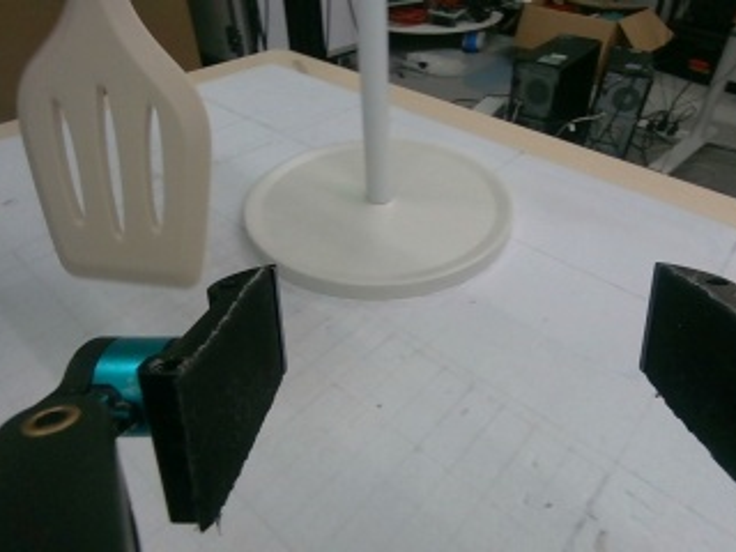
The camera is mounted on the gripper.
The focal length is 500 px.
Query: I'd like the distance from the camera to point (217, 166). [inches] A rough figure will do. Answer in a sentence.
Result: The distance between the lens and point (217, 166) is 18 inches.
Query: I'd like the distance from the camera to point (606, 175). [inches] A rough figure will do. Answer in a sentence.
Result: The distance between the lens and point (606, 175) is 18 inches.
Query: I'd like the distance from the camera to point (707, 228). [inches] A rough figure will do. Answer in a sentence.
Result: The distance between the lens and point (707, 228) is 15 inches.
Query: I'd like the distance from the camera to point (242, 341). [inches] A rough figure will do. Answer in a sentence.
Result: The distance between the lens and point (242, 341) is 3 inches.
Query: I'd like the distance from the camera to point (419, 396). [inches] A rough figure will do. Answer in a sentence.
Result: The distance between the lens and point (419, 396) is 10 inches.
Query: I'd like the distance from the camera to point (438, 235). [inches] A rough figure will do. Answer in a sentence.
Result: The distance between the lens and point (438, 235) is 14 inches.
